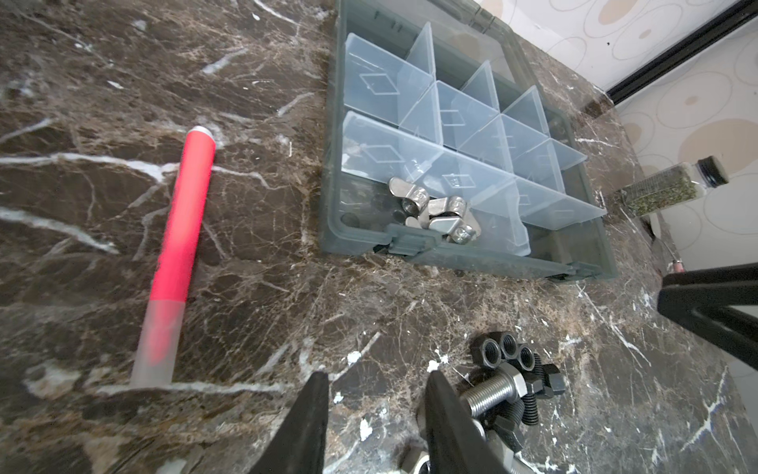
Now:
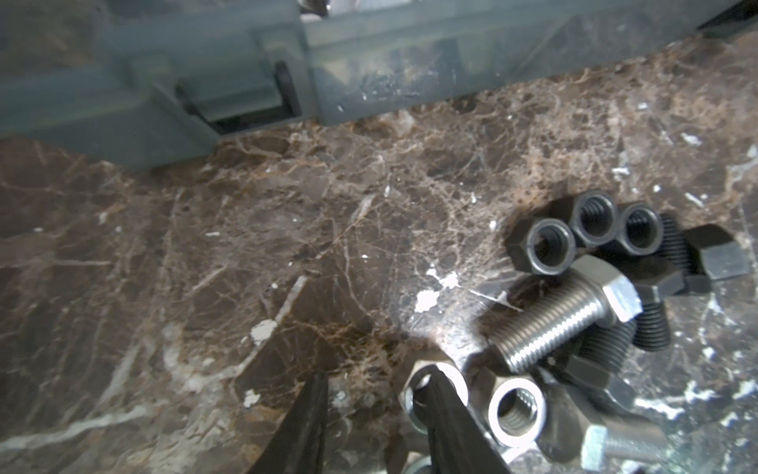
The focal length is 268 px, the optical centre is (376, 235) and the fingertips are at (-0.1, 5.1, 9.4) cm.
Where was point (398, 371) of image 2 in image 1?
[414, 404]
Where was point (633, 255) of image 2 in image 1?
[523, 369]
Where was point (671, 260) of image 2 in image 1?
[538, 375]
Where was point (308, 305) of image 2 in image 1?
[378, 349]
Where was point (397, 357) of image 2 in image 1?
[415, 396]
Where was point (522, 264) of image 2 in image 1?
[477, 359]
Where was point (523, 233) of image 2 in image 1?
[480, 342]
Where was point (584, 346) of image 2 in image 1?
[502, 412]
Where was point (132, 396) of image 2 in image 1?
[275, 375]
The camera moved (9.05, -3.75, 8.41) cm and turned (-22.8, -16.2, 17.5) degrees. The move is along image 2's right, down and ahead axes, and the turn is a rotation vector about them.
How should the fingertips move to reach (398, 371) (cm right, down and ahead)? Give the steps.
In image 1: (414, 404)
Lens distortion: small
Without the rotation = (414, 404) rotated by (22.8, 16.2, -17.5) degrees = (518, 261)
Parallax in x = 518 - 398 = 120 px
Pixels from centre = 518 - 376 = 142 px
Depth = (focal length · move right - pixels from centre · move ahead) / parallax = (268 · 9.05 - 142 · 8.41) / 120 = (2425.4 - 1194.22) / 120 = 1231.18 / 120 = 10.3 cm
Right of the camera ≈ 0.8 cm
Down from the camera ≈ 4.9 cm
Offset = (right, down, depth) - fingertips = (0.8, 4.9, 10.3) - (-0.1, 5.1, 9.4) = (0.9, -0.2, 0.9) cm
Would closing now pinch that exact spot? maybe
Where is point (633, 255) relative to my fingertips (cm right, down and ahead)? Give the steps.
In image 1: (523, 369)
Lens distortion: small, but non-square pixels can throw off triangulation
Depth by eye ≈ 10.8 cm
Right of the camera = (x - centre x) · depth / focal length = (633 - 376) · 10.8 / 268 = 10.4 cm
Down from the camera = (y - centre y) · depth / focal length = (255 - 235) · 10.8 / 268 = 0.8 cm
Offset = (right, down, depth) - fingertips = (10.4, 0.8, 10.8) - (-0.1, 5.1, 9.4) = (10.5, -4.3, 1.4) cm
Would closing now pinch that exact spot? no
